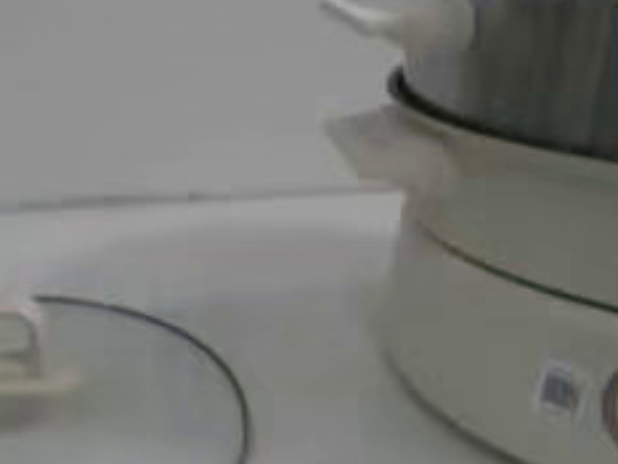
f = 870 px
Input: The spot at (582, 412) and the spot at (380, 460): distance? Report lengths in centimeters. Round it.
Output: Around 9 cm
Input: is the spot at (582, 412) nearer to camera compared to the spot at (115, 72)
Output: Yes
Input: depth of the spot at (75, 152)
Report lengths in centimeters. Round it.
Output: Around 71 cm
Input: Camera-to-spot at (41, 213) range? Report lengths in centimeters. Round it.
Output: Around 71 cm
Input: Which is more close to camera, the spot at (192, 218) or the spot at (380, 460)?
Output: The spot at (380, 460)
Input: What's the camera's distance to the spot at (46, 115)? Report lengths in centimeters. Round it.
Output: Around 70 cm
